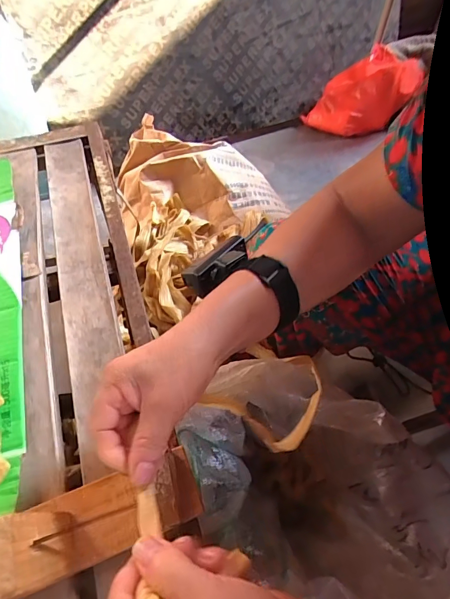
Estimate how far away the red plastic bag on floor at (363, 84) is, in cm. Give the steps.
Edge pixels: (394, 52), (323, 132)
Real size ≈ 35.3 cm
Size in the image = √((394 − 323)² + (132 − 52)²) = 107 px
Focal length ≈ 390 px
Depth = focal length × real size / size in the image = 390 × 35.3 / 107 = 128.7 cm
